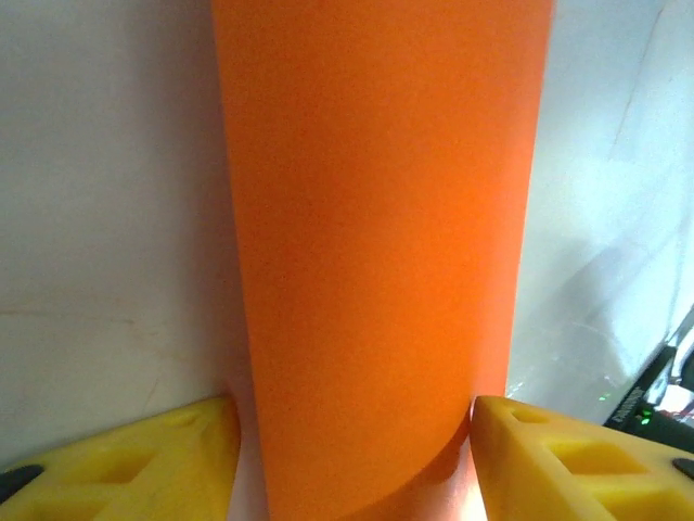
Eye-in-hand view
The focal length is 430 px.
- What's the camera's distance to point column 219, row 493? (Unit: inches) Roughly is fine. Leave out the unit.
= 3
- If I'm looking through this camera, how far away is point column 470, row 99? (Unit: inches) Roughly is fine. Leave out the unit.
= 3
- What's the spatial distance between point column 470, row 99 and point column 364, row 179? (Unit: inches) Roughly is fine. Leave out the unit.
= 1
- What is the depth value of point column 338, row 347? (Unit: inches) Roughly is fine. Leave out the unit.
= 3
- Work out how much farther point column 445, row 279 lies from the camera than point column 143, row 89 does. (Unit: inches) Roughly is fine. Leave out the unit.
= 1
